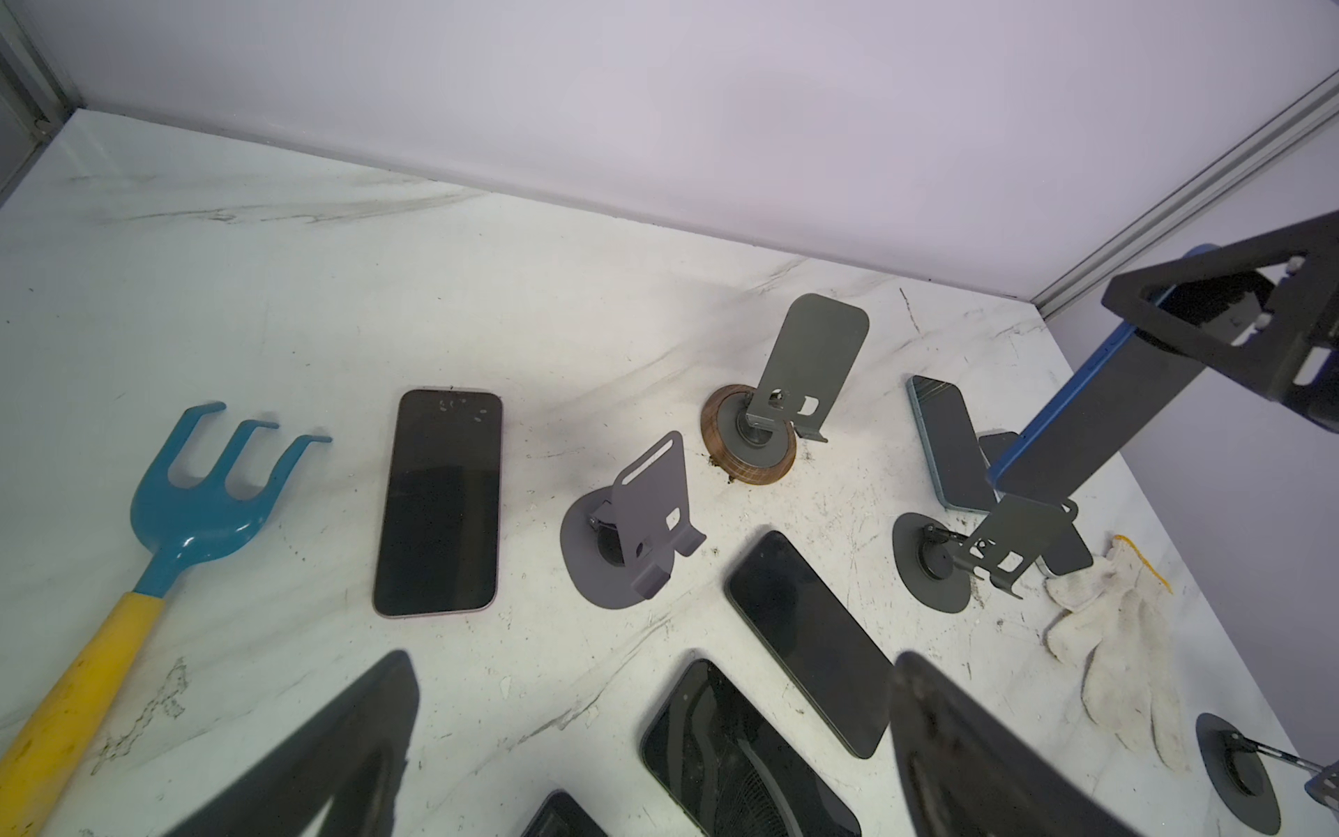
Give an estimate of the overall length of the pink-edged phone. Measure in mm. About 145 mm.
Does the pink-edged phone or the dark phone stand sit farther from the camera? The dark phone stand, I'd say.
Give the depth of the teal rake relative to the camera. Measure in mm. 268 mm from the camera.
